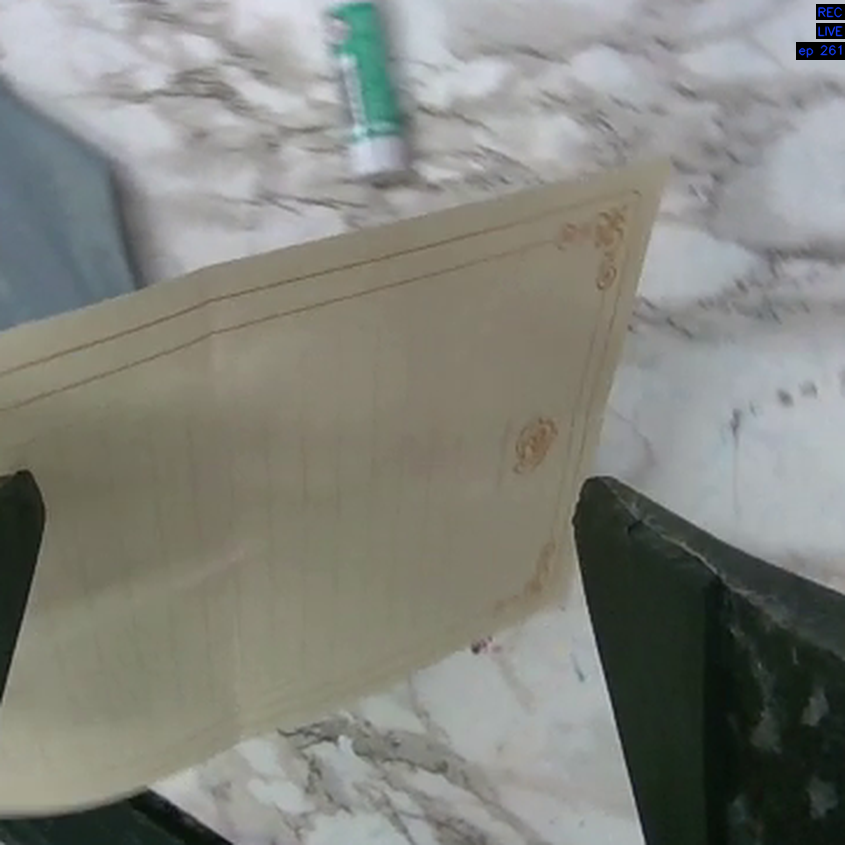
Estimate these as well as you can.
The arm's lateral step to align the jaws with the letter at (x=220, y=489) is 17 mm left.
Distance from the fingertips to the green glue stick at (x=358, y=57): 217 mm.
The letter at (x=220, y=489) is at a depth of 175 mm.
